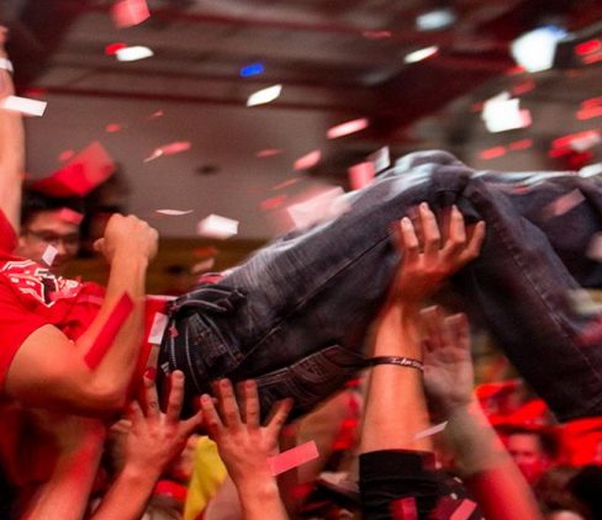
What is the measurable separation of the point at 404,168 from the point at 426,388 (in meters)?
0.39

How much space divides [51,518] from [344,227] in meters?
0.66

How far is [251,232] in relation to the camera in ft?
26.2

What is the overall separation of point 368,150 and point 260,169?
2.28ft

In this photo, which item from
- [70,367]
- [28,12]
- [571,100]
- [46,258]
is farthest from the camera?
[571,100]

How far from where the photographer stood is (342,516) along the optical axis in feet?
7.84

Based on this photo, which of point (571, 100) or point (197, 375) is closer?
point (197, 375)

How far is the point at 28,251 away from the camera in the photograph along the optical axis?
3.04m

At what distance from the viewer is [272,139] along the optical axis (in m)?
8.28

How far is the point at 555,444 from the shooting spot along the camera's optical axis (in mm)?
3893

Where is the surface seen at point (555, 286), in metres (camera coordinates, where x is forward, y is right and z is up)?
(2.19, 0.41, -0.04)

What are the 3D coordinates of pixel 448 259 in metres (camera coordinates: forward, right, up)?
(2.15, 0.23, 0.00)

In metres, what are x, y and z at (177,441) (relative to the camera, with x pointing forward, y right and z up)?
(2.11, -0.20, -0.29)

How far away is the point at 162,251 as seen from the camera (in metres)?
7.26

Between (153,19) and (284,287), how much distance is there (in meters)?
5.36

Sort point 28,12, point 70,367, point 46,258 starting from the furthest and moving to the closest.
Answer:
point 28,12
point 46,258
point 70,367

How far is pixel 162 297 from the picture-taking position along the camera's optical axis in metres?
2.51

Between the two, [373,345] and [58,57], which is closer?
[373,345]

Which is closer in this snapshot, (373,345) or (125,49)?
(373,345)

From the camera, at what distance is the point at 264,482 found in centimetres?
198

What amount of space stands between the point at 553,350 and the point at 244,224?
19.2ft

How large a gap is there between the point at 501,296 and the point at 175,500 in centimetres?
113

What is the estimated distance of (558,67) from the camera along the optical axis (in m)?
8.31
